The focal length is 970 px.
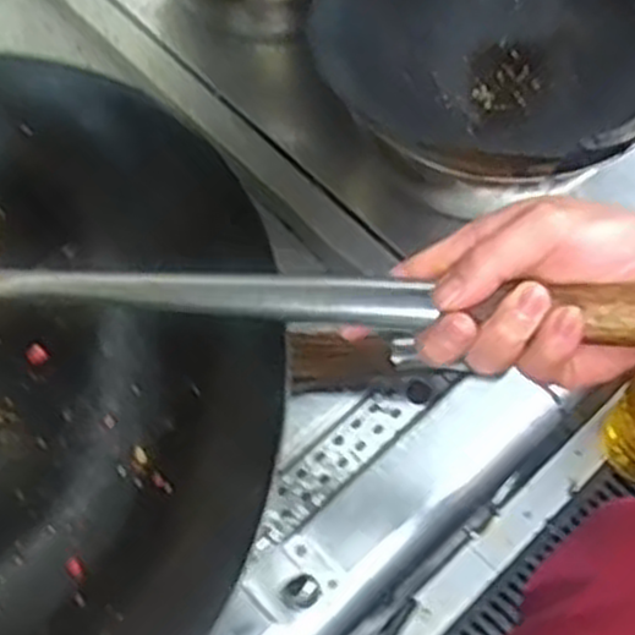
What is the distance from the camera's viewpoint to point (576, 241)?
414 mm

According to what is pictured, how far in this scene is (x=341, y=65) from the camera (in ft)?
2.513

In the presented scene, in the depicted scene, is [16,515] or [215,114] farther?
[215,114]

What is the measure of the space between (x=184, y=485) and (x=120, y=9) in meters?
0.571

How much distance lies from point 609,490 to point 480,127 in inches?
39.67

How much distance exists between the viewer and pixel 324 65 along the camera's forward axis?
772 mm

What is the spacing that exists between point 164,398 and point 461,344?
32.0 cm

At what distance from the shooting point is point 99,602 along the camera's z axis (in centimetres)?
63.1

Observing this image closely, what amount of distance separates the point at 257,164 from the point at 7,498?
38.9cm

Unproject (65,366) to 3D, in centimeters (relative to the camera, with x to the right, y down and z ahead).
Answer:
(-19.0, 3.7, 74.6)

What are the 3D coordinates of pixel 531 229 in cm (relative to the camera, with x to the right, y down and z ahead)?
(9.2, -3.8, 41.4)

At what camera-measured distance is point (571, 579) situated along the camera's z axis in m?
0.445

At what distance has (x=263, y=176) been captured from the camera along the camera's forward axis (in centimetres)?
92.8

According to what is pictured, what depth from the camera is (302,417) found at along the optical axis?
2.825 feet

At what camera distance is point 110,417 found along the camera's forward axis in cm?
71.3

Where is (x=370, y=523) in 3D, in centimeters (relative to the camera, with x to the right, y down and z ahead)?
(5.4, 20.6, 97.5)

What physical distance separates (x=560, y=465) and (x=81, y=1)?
106.7cm

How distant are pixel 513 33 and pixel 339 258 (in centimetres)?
25.7

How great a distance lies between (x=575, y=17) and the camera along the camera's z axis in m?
0.846
